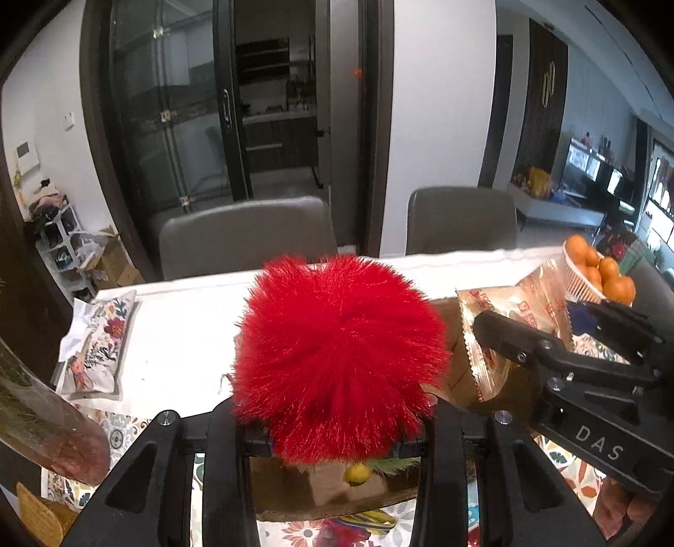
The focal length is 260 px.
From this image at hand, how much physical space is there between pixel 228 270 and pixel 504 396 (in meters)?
0.50

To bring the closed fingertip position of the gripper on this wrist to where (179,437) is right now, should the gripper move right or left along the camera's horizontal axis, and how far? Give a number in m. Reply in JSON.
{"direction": "left", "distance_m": 0.050}

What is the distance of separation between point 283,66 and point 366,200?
2.44m

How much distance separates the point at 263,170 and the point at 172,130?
196.2cm

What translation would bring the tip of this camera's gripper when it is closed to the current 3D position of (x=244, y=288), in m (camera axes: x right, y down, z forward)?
(-0.161, -0.031, 0.321)

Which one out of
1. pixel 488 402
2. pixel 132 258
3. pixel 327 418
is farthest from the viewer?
pixel 132 258

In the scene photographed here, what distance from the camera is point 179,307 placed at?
0.42 meters

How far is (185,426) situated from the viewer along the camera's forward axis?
2.75 inches

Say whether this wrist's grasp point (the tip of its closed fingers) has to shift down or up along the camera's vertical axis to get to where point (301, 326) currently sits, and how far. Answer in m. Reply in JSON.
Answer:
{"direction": "up", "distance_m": 0.023}

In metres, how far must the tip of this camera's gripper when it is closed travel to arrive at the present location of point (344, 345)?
0.06

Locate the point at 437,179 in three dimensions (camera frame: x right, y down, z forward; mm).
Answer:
(565, -579, 1245)

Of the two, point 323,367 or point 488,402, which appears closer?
point 323,367

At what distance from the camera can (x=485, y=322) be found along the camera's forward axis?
11.3cm

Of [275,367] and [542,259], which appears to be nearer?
[275,367]

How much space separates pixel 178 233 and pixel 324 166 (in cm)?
111.8

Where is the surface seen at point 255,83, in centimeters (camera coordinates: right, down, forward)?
(-95.8, -247.8, 233.8)

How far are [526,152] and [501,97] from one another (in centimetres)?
66.2

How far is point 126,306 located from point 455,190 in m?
0.75

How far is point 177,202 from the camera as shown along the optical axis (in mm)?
1220

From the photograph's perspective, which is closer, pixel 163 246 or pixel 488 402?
pixel 488 402

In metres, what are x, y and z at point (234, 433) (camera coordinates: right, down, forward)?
(-0.030, 0.045, 0.065)

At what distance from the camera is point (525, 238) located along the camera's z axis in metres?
2.05

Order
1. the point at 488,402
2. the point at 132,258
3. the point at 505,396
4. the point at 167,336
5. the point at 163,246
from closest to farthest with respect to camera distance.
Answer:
the point at 505,396 < the point at 488,402 < the point at 167,336 < the point at 163,246 < the point at 132,258

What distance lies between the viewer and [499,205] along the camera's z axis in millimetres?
565

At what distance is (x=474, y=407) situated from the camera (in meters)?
0.24

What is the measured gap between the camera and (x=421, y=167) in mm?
1186

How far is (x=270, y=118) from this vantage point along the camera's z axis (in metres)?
2.40
